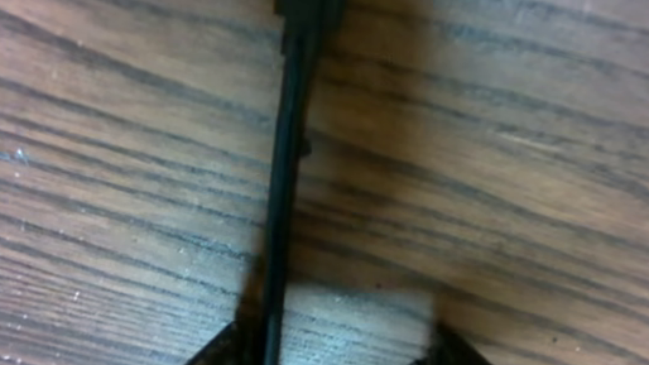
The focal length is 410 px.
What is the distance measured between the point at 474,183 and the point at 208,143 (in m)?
0.054

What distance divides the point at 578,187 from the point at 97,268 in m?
0.107

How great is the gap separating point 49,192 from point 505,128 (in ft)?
0.313

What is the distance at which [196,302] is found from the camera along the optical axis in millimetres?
97

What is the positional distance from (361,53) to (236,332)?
0.198ft

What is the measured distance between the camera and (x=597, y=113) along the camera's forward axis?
0.076 metres

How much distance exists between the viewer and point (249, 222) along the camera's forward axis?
89mm

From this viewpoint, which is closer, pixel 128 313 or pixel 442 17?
pixel 442 17

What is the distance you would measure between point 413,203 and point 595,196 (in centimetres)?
3.8

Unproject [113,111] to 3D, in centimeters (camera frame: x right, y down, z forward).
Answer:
(-4.1, -1.4, 8.3)

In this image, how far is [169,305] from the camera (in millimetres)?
97

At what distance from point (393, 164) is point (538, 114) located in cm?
2.9

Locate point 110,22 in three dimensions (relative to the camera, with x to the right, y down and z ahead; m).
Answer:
(-0.039, -0.029, 0.077)

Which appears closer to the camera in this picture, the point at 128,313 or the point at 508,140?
the point at 508,140

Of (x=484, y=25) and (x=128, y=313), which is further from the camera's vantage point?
(x=128, y=313)

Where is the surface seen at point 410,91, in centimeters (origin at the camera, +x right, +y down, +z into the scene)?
(1.6, -1.7, 7.7)

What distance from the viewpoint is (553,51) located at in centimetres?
7.3

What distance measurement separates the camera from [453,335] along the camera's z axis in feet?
0.270

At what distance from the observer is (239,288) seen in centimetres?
9.4

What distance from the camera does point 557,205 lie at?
8.2 centimetres

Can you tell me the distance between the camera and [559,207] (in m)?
0.082
